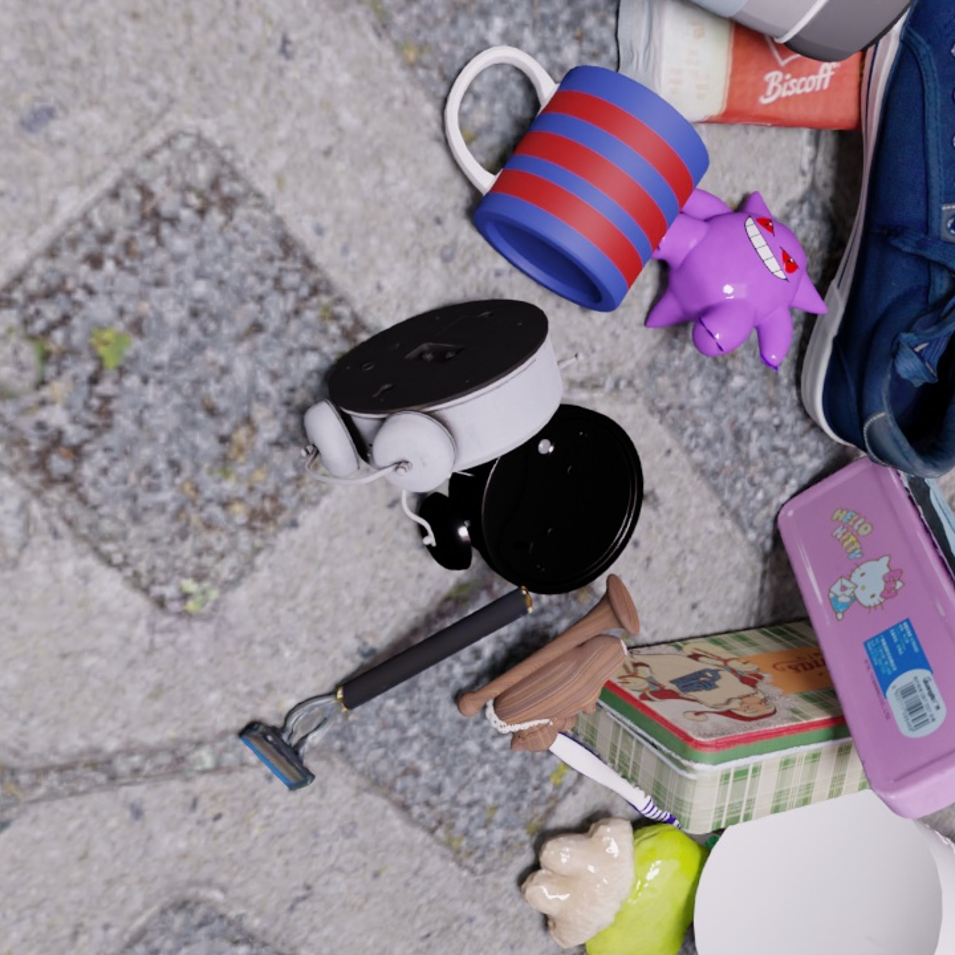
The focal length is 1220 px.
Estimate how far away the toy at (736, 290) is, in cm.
59.5
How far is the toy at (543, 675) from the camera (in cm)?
59.2
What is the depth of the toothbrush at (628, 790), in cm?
68.1
